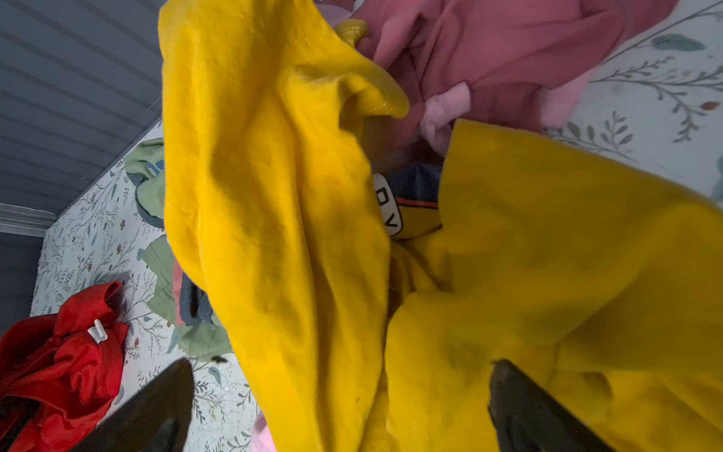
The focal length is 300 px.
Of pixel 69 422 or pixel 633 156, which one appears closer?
pixel 633 156

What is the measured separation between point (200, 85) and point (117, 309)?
1.546ft

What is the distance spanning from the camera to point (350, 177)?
130 mm

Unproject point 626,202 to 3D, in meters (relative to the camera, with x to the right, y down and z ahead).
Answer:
(0.085, -0.008, 0.102)

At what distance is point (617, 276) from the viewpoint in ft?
0.307

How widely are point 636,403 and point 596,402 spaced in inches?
1.50

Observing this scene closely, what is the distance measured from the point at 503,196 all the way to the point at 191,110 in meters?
0.145

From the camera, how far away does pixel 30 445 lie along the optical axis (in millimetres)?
373

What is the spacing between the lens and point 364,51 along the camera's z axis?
0.172m

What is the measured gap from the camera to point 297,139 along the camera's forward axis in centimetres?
15.2

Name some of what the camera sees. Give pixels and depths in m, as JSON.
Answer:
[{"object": "cloth", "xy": [51, 359], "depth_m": 0.394}, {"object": "mustard-yellow T-shirt", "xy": [278, 176], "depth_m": 0.144}]

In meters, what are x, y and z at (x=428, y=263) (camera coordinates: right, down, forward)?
(0.035, 0.018, 0.163)

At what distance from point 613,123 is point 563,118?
0.088 ft

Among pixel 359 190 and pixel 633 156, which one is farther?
pixel 633 156

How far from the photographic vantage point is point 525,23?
16.5cm

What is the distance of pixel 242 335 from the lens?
167 millimetres

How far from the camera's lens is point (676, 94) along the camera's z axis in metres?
0.175

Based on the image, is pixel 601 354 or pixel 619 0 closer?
pixel 601 354
